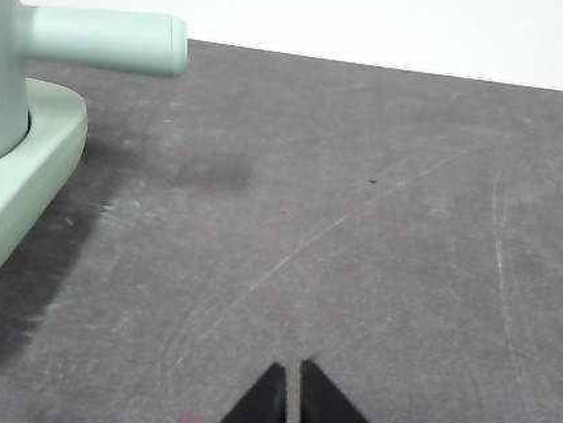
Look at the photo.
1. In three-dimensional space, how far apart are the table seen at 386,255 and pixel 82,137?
approx. 7.9 in
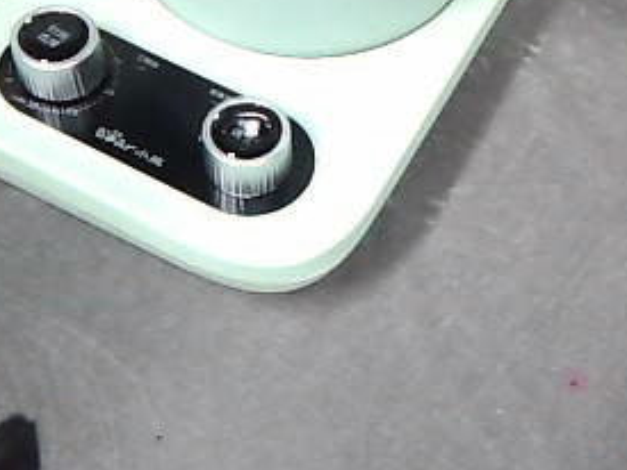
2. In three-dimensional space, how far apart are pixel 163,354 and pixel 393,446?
approx. 3.9 in
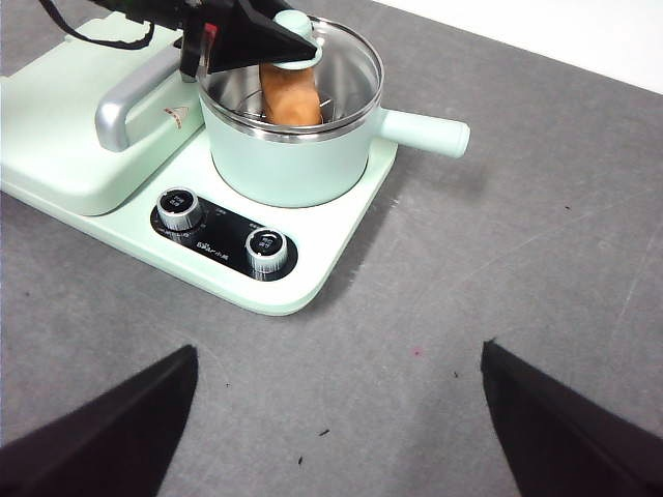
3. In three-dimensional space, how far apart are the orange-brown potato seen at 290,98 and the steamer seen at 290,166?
approx. 2.4 in
